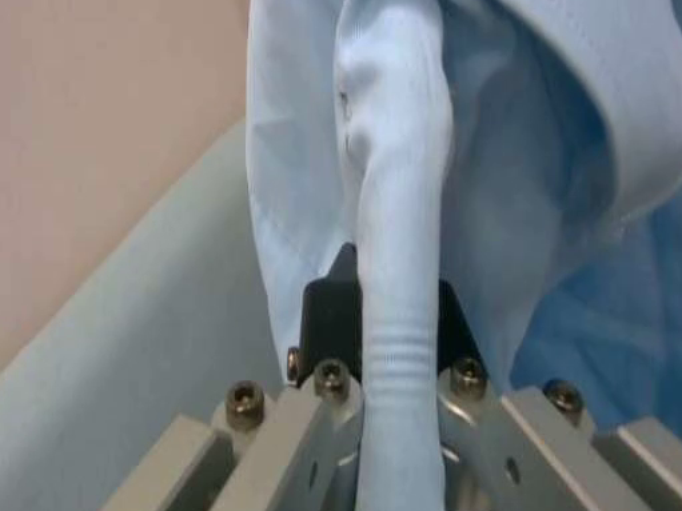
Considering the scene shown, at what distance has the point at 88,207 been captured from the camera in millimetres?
549

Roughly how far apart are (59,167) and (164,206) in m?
0.127

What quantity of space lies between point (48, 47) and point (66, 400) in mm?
320

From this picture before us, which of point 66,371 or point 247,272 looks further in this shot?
point 247,272

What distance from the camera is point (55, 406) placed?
41.3 cm

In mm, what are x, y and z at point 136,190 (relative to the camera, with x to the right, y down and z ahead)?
(-294, -70, 613)

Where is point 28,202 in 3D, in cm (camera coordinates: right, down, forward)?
(-36.2, -4.6, 48.6)

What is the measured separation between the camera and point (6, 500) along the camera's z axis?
0.365m

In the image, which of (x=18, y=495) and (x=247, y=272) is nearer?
(x=18, y=495)

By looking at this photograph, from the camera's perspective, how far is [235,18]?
0.808 meters

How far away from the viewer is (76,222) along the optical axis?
0.534 metres

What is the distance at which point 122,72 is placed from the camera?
0.596 m

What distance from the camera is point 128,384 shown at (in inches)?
18.38

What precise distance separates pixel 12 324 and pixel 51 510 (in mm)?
173

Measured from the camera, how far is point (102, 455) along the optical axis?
17.08 inches

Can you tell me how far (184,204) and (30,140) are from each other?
182 millimetres

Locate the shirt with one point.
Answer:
(506,114)
